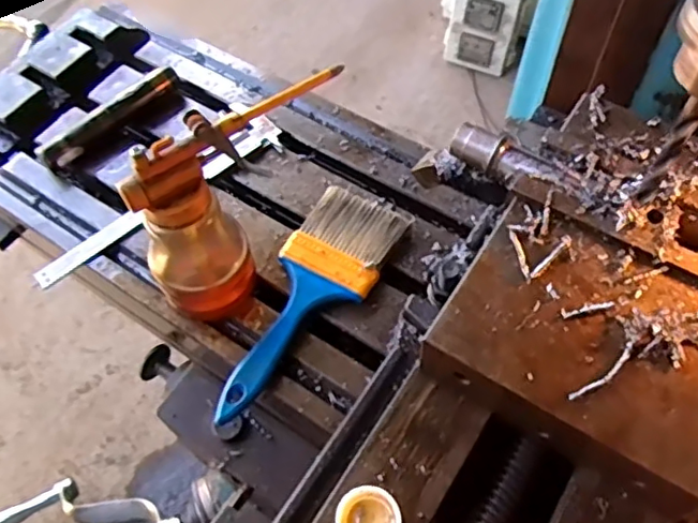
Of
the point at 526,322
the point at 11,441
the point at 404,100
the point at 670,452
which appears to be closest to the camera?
the point at 670,452

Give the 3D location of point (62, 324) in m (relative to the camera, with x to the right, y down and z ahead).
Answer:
(-0.649, 0.142, 1.437)

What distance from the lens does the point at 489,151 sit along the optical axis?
401 mm

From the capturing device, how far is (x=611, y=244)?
35.9cm

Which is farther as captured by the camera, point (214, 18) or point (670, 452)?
point (214, 18)

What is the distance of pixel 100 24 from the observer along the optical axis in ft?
2.075

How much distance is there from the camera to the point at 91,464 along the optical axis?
4.208 ft

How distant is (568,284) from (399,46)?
5.549 feet

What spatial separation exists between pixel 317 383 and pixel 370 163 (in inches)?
7.60

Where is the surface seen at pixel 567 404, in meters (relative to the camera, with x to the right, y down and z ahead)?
(0.108, 0.071, 0.316)

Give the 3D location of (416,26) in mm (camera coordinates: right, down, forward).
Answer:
(207, -721, 1950)

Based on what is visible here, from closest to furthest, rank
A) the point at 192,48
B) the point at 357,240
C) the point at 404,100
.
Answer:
the point at 357,240
the point at 192,48
the point at 404,100

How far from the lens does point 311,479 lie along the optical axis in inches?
15.49

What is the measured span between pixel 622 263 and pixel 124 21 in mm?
529

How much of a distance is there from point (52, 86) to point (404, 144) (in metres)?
0.341

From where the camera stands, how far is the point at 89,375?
4.535 ft

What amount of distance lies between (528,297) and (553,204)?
62mm

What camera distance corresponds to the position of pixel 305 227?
0.488 m

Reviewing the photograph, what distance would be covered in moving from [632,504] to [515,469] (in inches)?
2.39

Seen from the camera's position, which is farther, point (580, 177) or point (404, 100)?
point (404, 100)

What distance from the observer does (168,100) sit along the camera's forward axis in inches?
22.55

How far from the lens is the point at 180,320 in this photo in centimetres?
46.3

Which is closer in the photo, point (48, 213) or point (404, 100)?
point (48, 213)
